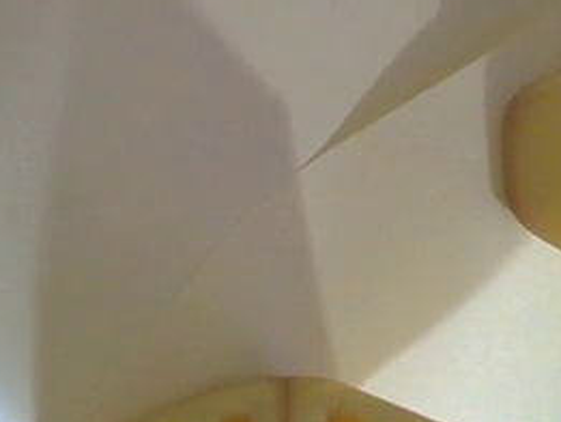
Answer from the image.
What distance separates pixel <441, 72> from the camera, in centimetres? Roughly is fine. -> 10 cm.
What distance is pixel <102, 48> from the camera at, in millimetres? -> 74 mm.
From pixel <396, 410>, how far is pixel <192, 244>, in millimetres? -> 25 mm.
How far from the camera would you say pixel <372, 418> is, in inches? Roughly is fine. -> 3 in.
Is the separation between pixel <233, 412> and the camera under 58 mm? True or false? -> False.
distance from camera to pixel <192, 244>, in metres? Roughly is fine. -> 0.08 m.
